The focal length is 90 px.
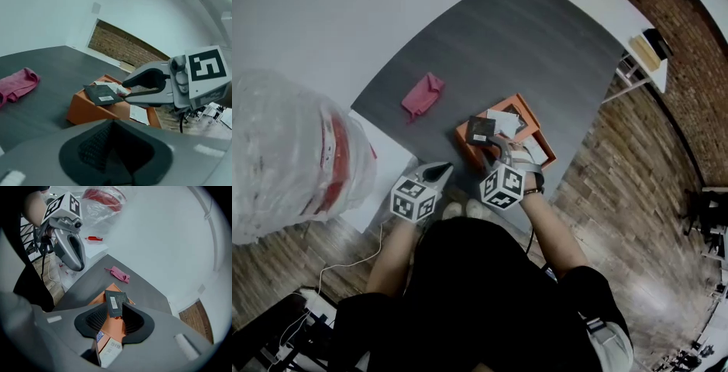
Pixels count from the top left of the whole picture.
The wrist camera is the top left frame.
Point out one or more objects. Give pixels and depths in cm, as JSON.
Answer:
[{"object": "packet", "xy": [101, 95], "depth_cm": 22.9}]

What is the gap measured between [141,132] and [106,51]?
2.059 m

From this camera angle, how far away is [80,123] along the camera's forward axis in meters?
0.212

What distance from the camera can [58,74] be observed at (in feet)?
1.239

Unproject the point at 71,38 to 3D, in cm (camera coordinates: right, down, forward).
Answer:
(-60.9, -72.4, 104.8)

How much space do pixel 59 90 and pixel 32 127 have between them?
167 millimetres

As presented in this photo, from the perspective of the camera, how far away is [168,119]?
224.1cm

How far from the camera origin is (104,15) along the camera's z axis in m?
1.401

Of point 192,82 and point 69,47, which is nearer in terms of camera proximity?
point 192,82

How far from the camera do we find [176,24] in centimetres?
167.1

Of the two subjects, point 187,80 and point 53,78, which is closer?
point 187,80

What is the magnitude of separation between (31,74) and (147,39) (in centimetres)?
214.5

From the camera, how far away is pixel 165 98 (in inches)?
6.29

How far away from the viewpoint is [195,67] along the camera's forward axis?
11.7 centimetres

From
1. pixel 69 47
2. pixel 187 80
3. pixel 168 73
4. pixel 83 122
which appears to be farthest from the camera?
pixel 69 47

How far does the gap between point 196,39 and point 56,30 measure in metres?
3.328

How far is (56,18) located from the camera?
0.502 meters

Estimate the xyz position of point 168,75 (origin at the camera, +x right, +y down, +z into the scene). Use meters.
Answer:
(0.105, -0.032, 0.171)
